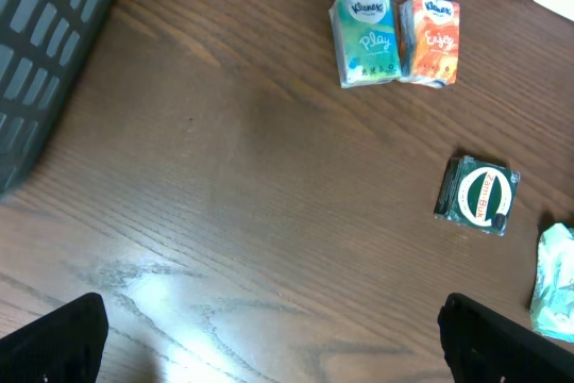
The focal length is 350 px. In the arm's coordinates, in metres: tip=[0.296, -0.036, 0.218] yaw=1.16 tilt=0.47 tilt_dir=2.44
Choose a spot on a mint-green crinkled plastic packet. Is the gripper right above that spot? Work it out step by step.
Mint-green crinkled plastic packet: at (571, 248)
Where the gripper would land: (233, 225)
Gap right in the picture ≈ 0.334 m
Gap up in the picture ≈ -0.020 m
Picture right, in the arm's axes = (cos(yaw), sin(yaw)) = (cos(1.16), sin(1.16)) = (0.399, 0.917)
Picture up, in the arm's axes = (-sin(yaw), cos(yaw)) = (-0.917, 0.399)
Move = gap right × picture right + gap up × picture up = 0.334 × (0.399, 0.917) + (-0.020) × (-0.917, 0.399) = (0.152, 0.298) m
Goal = tip + move = (0.296, -0.036) + (0.152, 0.298) = (0.448, 0.262) m
Length of the move = √(0.152² + 0.298²) = 0.335 m
Lined up (within 0.02 m)? 0.335 ≥ 0.02, so no
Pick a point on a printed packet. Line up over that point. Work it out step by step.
Printed packet: at (429, 16)
Where the gripper would land: (233, 225)
Gap right in the picture ≈ 0.168 m
Gap up in the picture ≈ 0.189 m
Picture right, in the arm's axes = (cos(yaw), sin(yaw)) = (cos(1.16), sin(1.16)) = (0.399, 0.917)
Picture up, in the arm's axes = (-sin(yaw), cos(yaw)) = (-0.917, 0.399)
Move = gap right × picture right + gap up × picture up = 0.168 × (0.399, 0.917) + 0.189 × (-0.917, 0.399) = (-0.106, 0.229) m
Goal = tip + move = (0.296, -0.036) + (-0.106, 0.229) = (0.190, 0.193) m
Length of the move = √((-0.106)² + 0.229²) = 0.252 m
Lined up already (within 0.02 m)? 0.252 ≥ 0.02, so no
